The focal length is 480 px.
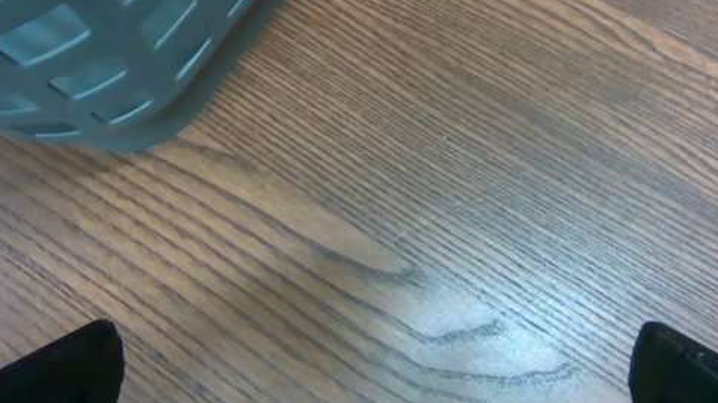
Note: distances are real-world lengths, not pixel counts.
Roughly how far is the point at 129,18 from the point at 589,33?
7.84 inches

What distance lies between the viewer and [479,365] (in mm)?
184

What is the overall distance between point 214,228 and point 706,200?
0.208 meters

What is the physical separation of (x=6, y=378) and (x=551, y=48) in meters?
0.228

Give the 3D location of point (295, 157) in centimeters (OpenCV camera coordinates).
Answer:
(-2.7, -1.9, 20.9)

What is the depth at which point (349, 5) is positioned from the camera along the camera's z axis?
230 millimetres

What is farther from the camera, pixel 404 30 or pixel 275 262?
pixel 404 30

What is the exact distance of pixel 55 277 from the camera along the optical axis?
7.74 inches

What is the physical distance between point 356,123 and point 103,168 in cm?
11.1

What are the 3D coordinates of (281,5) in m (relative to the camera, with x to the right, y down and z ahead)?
(-0.038, -0.096, 0.230)

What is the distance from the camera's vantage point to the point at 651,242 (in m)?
0.196

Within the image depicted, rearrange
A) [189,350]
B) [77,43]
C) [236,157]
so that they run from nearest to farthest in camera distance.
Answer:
[77,43] < [189,350] < [236,157]

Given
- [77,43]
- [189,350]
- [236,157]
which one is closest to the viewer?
[77,43]

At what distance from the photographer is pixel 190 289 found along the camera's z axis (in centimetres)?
19.4

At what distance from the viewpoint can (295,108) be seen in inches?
8.47

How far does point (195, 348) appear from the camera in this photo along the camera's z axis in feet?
0.617

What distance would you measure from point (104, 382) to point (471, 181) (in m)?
0.153

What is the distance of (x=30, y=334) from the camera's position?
0.626 ft

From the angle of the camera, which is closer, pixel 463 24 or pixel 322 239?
pixel 322 239

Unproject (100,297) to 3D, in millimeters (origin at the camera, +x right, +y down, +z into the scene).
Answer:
(-103, 38, 194)

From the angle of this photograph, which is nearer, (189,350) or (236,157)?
(189,350)

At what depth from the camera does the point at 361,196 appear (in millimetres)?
203

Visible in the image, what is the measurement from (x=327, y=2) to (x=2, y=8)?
0.505ft
